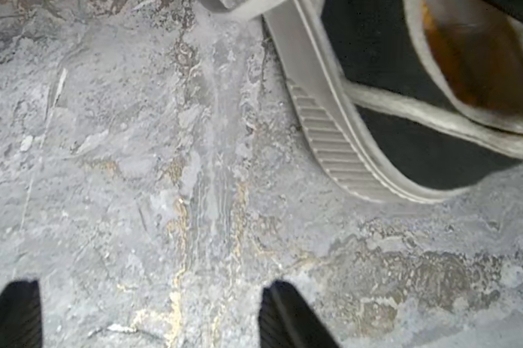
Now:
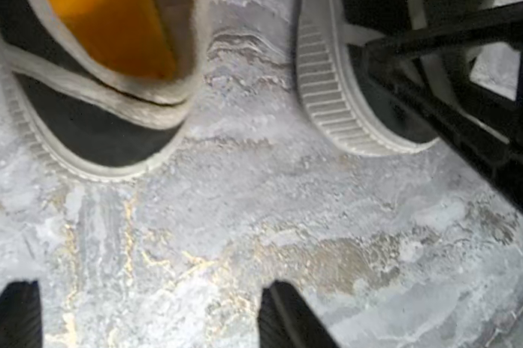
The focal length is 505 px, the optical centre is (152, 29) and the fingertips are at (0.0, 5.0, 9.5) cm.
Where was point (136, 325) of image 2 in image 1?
[240, 315]
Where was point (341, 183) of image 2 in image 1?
[450, 195]
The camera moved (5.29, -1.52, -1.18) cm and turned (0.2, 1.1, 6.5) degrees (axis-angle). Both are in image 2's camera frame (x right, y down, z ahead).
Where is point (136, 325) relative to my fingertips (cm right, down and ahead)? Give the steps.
Same point in image 1: (240, 315)
Lens distortion: small
With the camera's turn undone = (240, 315) rotated by (-0.2, -1.1, -6.5) degrees = (262, 305)
Shift in x = 262 − 136 = 126 px
Pixels from centre = 262 − 152 = 110 px
Depth = (focal length × move right − pixels from centre × move ahead) / shift = (505 × 5.29 − 110 × (-1.18)) / 126 = (2671.45 − (-129.8)) / 126 = 2801.25 / 126 = 22.2 cm
Right of the camera ≈ -0.7 cm
Down from the camera ≈ 12.3 cm
Offset = (right, down, depth) − fingertips = (-0.7, 12.3, 22.2) − (0.0, 5.0, 9.5) = (-0.7, 7.3, 12.7) cm
Between the fingers? no
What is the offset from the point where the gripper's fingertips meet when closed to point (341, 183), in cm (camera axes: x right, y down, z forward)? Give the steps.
Same point in image 1: (450, 195)
Lens distortion: small
With the camera's turn undone = (450, 195) rotated by (-0.2, -1.1, -6.5) degrees = (454, 161)
Shift in x = 454 − 341 = 113 px
Pixels from centre = 454 − 152 = 302 px
Depth = (focal length × move right − pixels from centre × move ahead) / shift = (505 × 5.29 − 302 × (-1.18)) / 113 = (2671.45 − (-356.36)) / 113 = 3027.81 / 113 = 26.8 cm
Right of the camera ≈ 10.1 cm
Down from the camera ≈ 7.7 cm
Offset = (right, down, depth) − fingertips = (10.1, 7.7, 26.8) − (0.0, 5.0, 9.5) = (10.1, 2.7, 17.3) cm
Between the fingers? no
